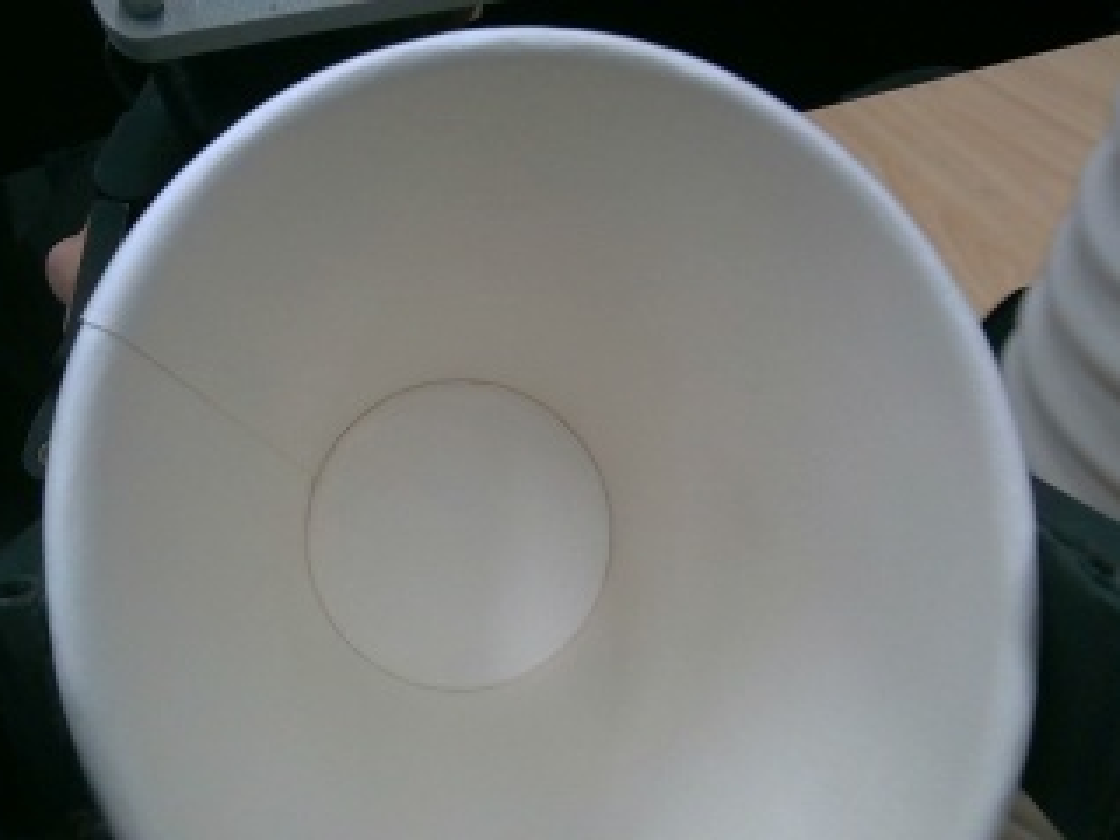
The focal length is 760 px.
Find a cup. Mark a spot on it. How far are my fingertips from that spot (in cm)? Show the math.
Where the fingertips would meet: pixel (538, 463), depth ≈ 11.2 cm
Cup: pixel (509, 474), depth ≈ 12.2 cm
Ahead = object depth − fingertip depth = 12.2 − 11.2 = 1.0 cm
Right of the fingertips ≈ -0.4 cm
Down from the fingertips ≈ 0.2 cm
Total distance = √(ahead² + right² + down²) = √(1.0² + (-0.4)² + 0.2²) = 1.1 cm
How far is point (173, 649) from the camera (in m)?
0.07
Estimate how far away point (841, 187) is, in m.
0.07
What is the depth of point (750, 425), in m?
0.09
